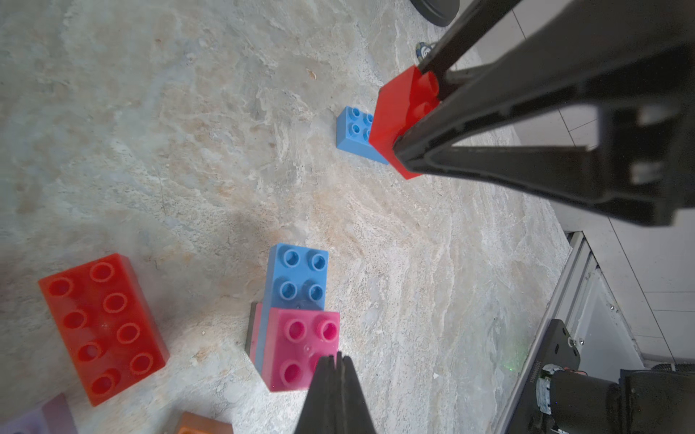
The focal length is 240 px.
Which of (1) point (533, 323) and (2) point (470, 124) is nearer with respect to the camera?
(2) point (470, 124)

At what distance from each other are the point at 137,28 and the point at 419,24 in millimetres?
318

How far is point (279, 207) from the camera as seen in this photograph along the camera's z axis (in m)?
0.187

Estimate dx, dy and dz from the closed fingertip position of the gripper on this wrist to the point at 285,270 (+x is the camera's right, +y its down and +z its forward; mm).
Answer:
(-26, -30, 26)

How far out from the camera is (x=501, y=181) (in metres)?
0.090

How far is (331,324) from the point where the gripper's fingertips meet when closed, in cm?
1.9

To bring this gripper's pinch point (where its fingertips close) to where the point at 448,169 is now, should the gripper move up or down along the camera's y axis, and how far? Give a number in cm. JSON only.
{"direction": "up", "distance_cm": 7.2}

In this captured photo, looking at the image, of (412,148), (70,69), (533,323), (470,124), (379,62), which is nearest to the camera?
(470,124)

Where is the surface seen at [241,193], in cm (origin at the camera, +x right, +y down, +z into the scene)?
(-6.9, -2.2, 17.5)

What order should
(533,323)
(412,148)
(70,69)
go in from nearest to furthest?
(412,148), (70,69), (533,323)

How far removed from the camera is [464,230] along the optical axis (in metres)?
0.295

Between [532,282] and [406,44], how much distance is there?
35.3cm

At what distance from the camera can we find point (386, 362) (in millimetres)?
209

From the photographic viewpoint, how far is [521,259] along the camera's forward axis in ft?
1.148

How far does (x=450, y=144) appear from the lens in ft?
0.278

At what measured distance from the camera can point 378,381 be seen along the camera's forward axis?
20.2 cm

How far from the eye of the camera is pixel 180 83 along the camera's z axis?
168 millimetres

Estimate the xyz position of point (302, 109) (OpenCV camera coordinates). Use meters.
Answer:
(-0.031, -0.096, 0.212)

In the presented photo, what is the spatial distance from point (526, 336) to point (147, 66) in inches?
18.52

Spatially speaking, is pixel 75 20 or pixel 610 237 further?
pixel 610 237

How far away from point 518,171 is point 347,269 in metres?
0.142

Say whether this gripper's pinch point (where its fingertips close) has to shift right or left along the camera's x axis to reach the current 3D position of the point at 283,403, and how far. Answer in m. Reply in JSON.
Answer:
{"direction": "left", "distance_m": 0.036}

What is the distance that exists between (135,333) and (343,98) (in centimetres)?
23.0

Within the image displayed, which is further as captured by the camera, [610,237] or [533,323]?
[610,237]

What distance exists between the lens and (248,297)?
0.164 meters

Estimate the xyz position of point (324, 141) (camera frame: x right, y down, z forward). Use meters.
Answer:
(-0.012, -0.072, 0.217)

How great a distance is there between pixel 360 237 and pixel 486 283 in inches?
7.48
